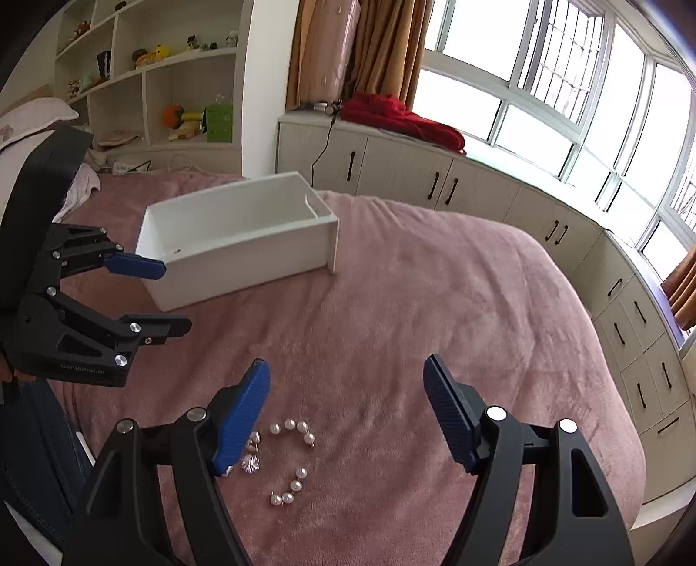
Please report the distance between the lens and the spot at column 249, row 249. In mm, please. Answer in JSON. Answer: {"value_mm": 331}
Check which of the spot at column 451, row 79 and the spot at column 514, row 325 is farther from the camera. Answer in JSON. Answer: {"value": "spot at column 451, row 79"}
What's the camera's distance to the spot at column 513, row 348? In mm, please. Answer in JSON. Answer: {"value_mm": 352}
I need to know which of the spot at column 308, row 68 and the spot at column 275, row 80 is farther from the camera. Answer in JSON. Answer: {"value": "spot at column 308, row 68"}
What's the camera's distance to the spot at column 283, row 459? In mm, please. Answer in JSON. Answer: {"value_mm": 229}
